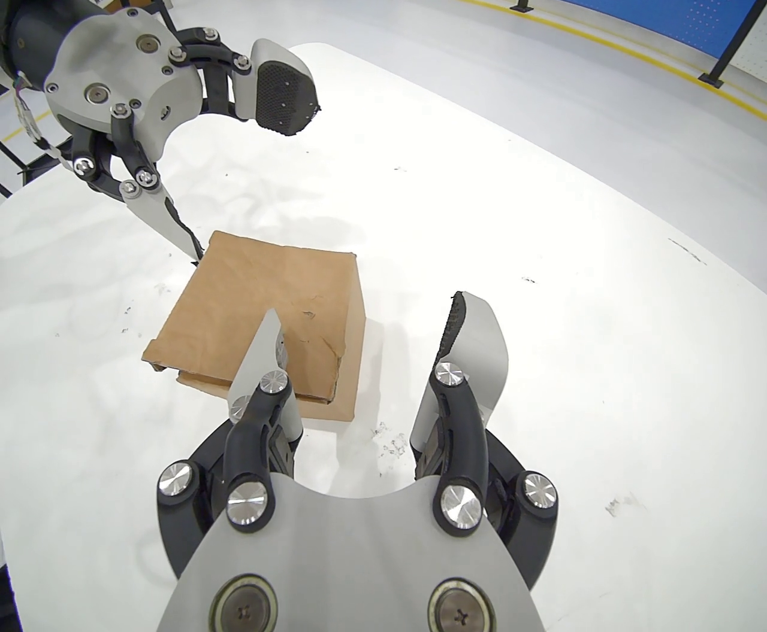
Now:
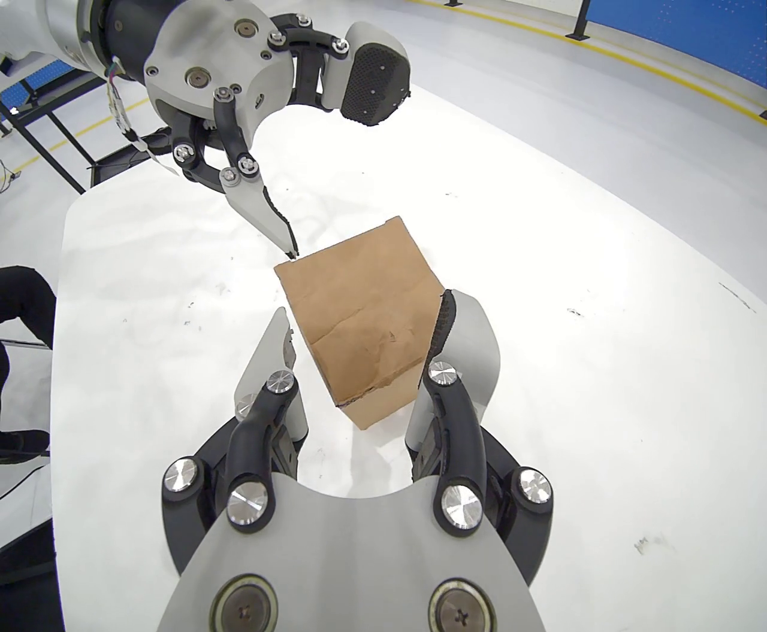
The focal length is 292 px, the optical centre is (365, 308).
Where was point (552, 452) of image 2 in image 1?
[517, 423]
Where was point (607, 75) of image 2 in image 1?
[553, 46]
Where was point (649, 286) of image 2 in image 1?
[602, 249]
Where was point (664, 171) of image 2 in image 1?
[612, 139]
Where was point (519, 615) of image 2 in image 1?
on the gripper
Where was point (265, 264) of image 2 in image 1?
hidden
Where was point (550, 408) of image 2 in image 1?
[513, 380]
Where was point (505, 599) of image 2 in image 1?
on the gripper
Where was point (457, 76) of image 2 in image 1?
[406, 52]
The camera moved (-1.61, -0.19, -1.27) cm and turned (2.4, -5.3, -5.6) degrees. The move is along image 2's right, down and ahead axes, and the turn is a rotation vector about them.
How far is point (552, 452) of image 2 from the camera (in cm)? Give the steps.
In image 1: (517, 423)
Lens distortion: too large to triangulate
Depth ≈ 18.4 cm
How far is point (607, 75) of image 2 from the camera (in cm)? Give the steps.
In image 1: (553, 46)
Lens distortion: too large to triangulate
Depth ≈ 157.6 cm
